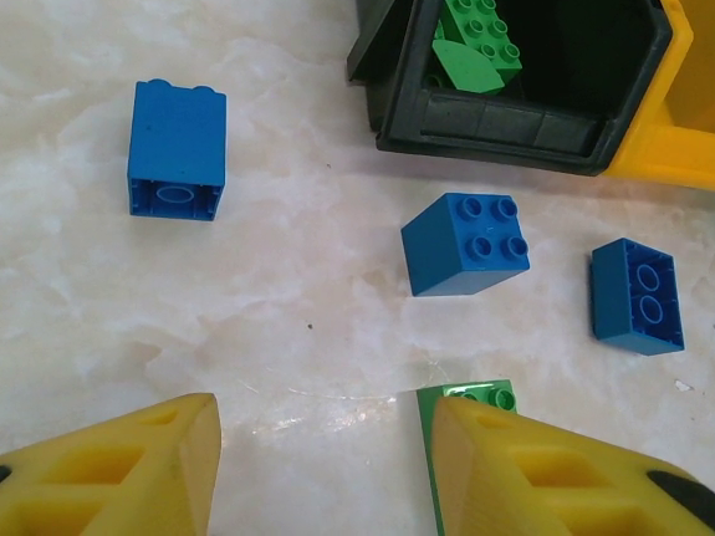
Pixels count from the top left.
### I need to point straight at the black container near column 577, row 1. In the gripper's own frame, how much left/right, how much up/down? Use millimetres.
128 millimetres right, then 74 millimetres up

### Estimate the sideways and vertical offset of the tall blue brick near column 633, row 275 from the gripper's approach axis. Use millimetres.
146 millimetres right, then 44 millimetres down

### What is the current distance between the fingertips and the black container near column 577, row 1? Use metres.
0.255 metres

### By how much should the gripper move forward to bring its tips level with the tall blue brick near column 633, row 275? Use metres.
0.132 metres

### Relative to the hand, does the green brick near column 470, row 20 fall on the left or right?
right

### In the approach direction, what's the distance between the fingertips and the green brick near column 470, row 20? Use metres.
0.206 metres

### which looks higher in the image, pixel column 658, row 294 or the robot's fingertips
pixel column 658, row 294

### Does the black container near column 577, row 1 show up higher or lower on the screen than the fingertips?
higher

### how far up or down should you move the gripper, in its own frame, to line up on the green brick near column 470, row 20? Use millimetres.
64 millimetres up

